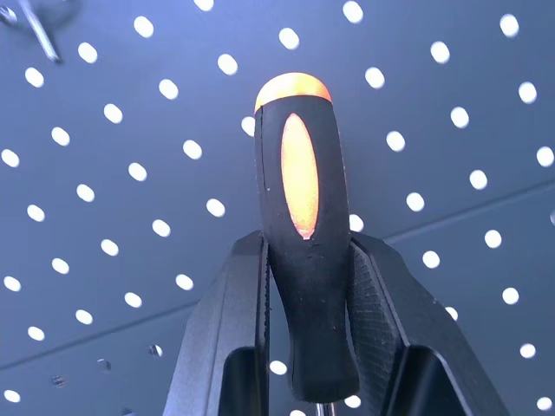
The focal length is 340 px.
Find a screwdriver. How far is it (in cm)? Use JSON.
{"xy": [299, 217], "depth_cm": 8.4}
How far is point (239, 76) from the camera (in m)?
0.136
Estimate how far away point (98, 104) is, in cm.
13.9
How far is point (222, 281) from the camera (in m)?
0.072
